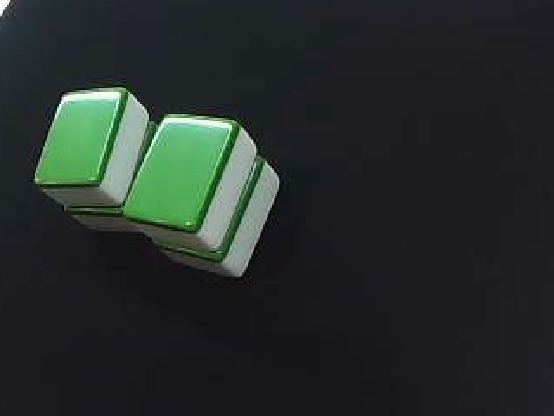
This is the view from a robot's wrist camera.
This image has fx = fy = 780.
which farther the point at (120, 279) vs the point at (71, 18): point at (71, 18)
the point at (135, 120) z-depth (centimeters): 30.5
true distance the point at (71, 18) to the point at (135, 120) (centimeters): 13.6
the point at (411, 47) distance to camera (centimeters): 31.5
nearer to lens (the point at (14, 205) / the point at (103, 368)): point at (103, 368)
depth to the point at (426, 271) (centimeters): 27.1
point-to-point distance the point at (426, 271)–the point at (120, 279) (centimeters): 12.4
